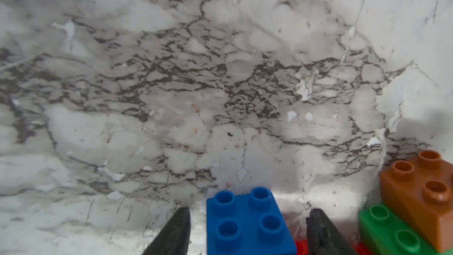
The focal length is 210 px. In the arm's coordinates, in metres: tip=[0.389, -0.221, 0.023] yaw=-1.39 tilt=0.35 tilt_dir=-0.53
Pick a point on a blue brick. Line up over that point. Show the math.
Blue brick: pixel (247, 231)
Where the gripper would land: (247, 216)
Gap right in the image ≈ -0.004 m
Gap up in the image ≈ 0.006 m, after correcting for the viewing angle (in raw pixels, the point is below the landing spot)
Image right, in the arm's axes = (cos(yaw), sin(yaw)) = (cos(-1.39), sin(-1.39)) = (0.180, -0.984)
Image up, in the arm's axes = (-sin(yaw), cos(yaw)) = (0.984, 0.180)
Move = gap right × image right + gap up × image up = -0.004 × (0.180, -0.984) + 0.006 × (0.984, 0.180) = (0.005, 0.005) m
Goal = tip + move = (0.389, -0.221) + (0.005, 0.005) = (0.394, -0.216) m
Distance to move = √(0.005² + 0.005²) = 0.007 m
Lined up before moving (within 0.02 m)? 0.007 < 0.02, so yes
